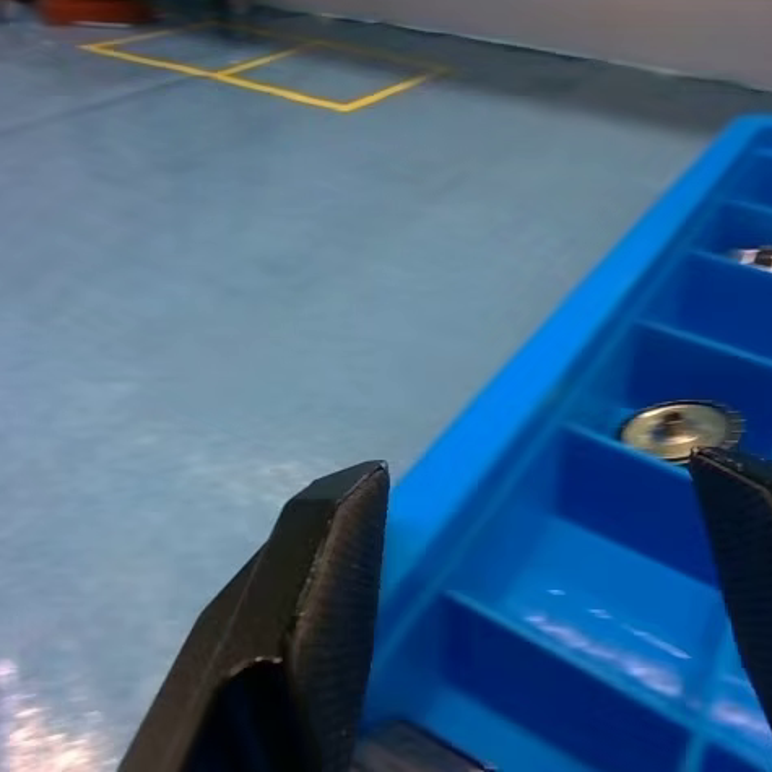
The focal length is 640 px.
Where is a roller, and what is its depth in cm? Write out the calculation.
Position in the image: (678, 429)
Opposite edges: (620, 432), (741, 432)
Apparent span = 741 - 620 = 121 px
True span: about 3.0 cm
Distance = focal length * true span / apparent span = 640 * 3.0 / 121 = 15.9 cm
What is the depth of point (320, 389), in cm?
22.3
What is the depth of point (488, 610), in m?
0.113
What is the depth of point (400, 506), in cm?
11.2
